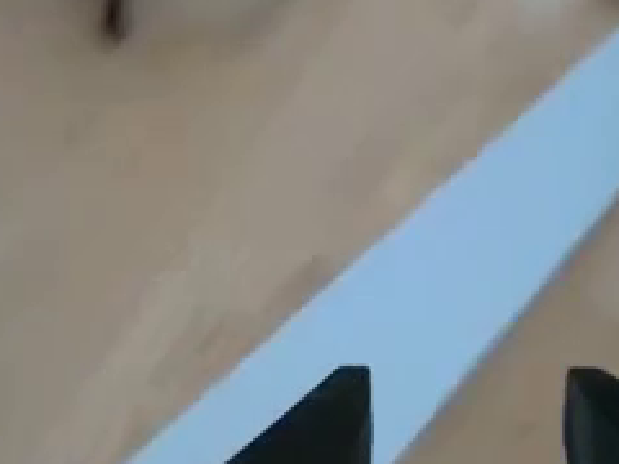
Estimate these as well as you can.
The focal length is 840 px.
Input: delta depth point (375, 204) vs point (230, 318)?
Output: Approximately 1.6 in
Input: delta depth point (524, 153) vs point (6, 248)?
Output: Approximately 3.9 in
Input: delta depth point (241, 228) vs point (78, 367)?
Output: Approximately 1.5 in
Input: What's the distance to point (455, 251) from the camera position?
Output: Approximately 11.2 in
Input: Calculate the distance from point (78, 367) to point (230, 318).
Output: Approximately 1.7 in
